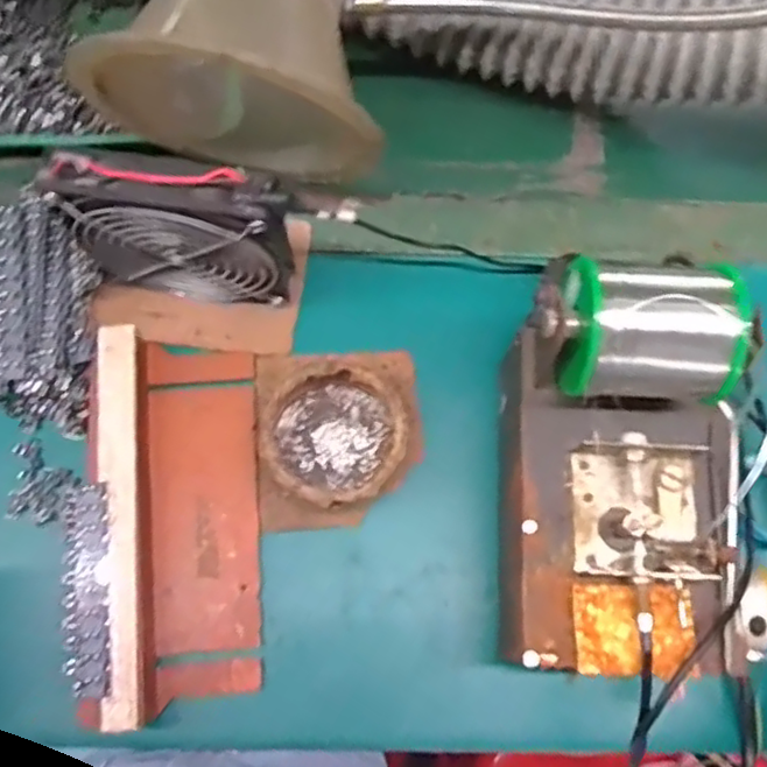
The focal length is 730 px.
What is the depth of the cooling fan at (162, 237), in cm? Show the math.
Endpoints: (33, 190), (289, 239)
Physical span ≈ 14.9 cm
Span in the image = √((289 − 33)² + (239 − 190)²) = 261 px
Distance from the camera = focal length × physical span ÷ span in the image = 730 × 14.9 ÷ 261 = 41.7 cm
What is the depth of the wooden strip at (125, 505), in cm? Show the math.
Endpoints: (118, 325), (128, 732)
Physical span ≈ 23.1 cm
Span in the image = √((128 − 118)² + (732 − 325)²) = 407 px
Distance from the camera = focal length × physical span ÷ span in the image = 730 × 23.1 ÷ 407 = 41.4 cm
